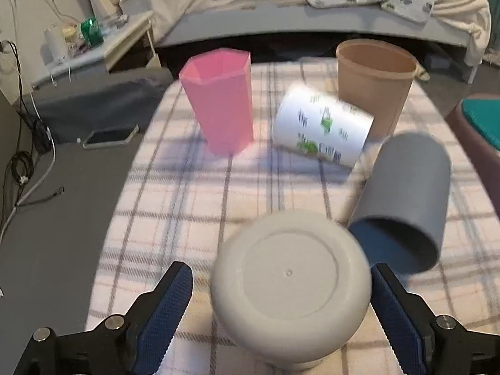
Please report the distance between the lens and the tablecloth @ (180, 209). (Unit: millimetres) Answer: 249 millimetres.
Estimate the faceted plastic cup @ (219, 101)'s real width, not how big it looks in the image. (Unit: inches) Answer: 2.3 inches.
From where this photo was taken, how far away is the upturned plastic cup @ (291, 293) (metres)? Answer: 0.096 metres.
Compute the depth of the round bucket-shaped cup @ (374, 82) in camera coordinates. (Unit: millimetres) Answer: 240 millimetres.
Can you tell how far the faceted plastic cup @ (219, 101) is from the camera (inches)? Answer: 9.3 inches.
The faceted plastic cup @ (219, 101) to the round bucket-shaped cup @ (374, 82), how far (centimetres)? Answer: 14.7 centimetres.
